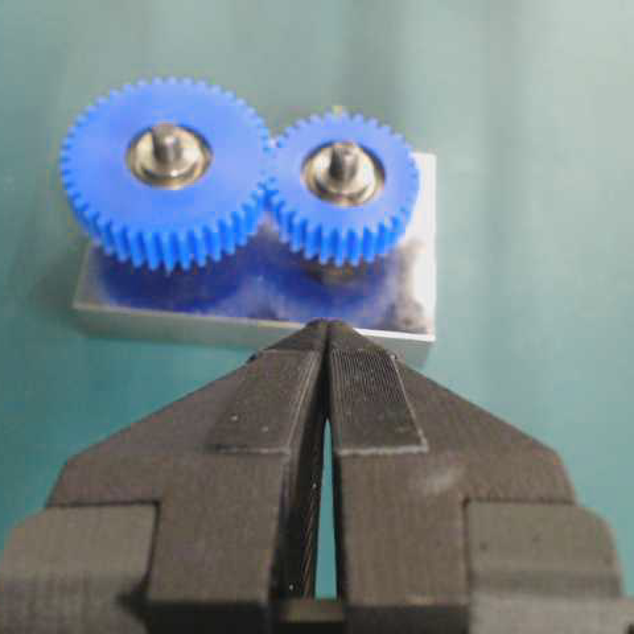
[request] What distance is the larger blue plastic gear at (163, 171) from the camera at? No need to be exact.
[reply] 32 centimeters
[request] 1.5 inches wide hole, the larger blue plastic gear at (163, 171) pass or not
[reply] no
